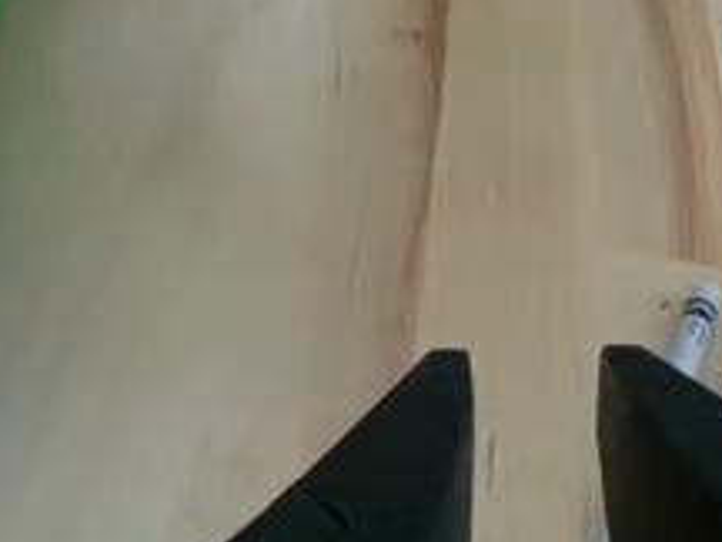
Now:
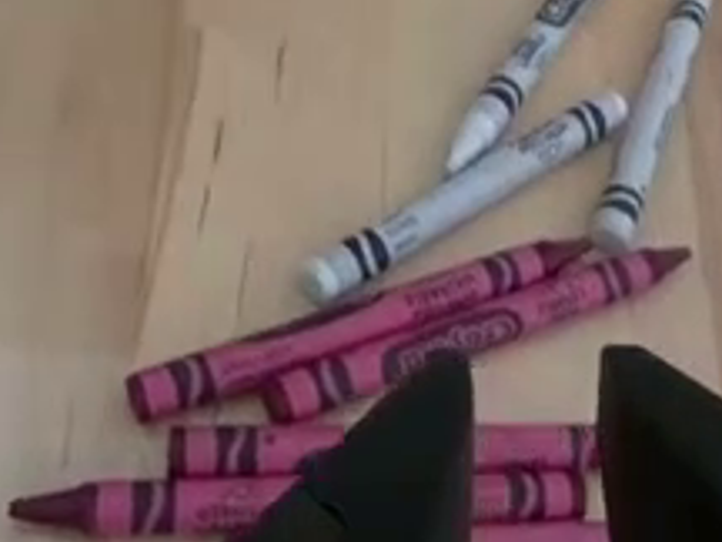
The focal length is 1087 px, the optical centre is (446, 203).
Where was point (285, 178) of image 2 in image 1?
out of view
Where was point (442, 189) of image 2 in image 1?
out of view
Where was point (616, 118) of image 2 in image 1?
out of view
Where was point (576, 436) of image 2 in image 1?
out of view
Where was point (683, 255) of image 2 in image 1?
out of view
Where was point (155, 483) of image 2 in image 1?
out of view
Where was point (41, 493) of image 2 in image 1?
out of view
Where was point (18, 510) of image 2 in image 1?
out of view
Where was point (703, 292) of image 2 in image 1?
out of view
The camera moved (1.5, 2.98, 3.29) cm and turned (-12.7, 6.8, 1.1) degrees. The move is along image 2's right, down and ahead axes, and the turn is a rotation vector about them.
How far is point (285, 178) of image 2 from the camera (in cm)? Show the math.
Match in image 1: out of view, so can't triangulate
Depth ≈ 20.7 cm
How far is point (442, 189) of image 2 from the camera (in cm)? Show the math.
Match in image 1: out of view, so can't triangulate
Depth ≈ 21.2 cm
